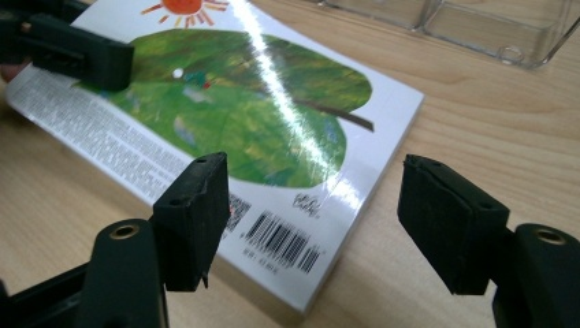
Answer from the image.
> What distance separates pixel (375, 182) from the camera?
~138 mm
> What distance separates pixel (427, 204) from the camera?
~82 mm
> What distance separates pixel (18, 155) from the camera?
~180 mm
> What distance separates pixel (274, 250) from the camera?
~125 mm
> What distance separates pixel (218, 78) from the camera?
~169 mm
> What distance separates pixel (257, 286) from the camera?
~129 mm
